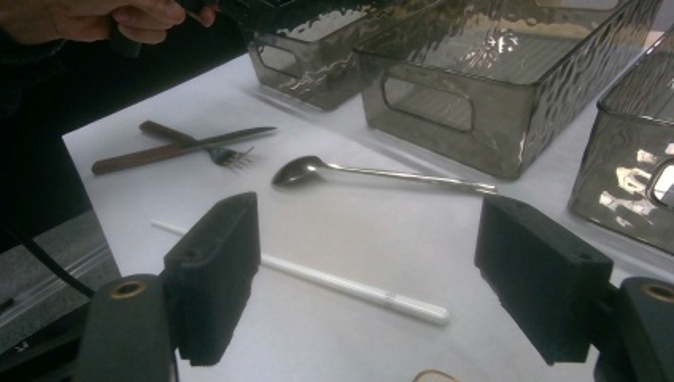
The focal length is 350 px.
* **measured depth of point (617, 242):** 7.8 in
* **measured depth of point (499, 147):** 9.3 in
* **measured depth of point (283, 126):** 14.7 in
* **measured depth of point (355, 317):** 7.8 in
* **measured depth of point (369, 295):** 8.1 in
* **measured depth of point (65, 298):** 45.4 in
